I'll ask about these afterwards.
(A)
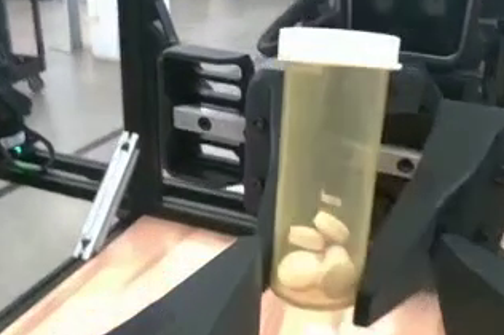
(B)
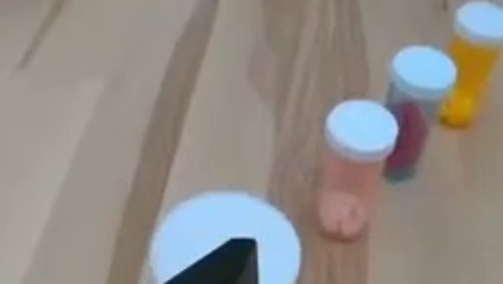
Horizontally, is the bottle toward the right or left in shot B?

right

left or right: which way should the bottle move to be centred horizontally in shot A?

left

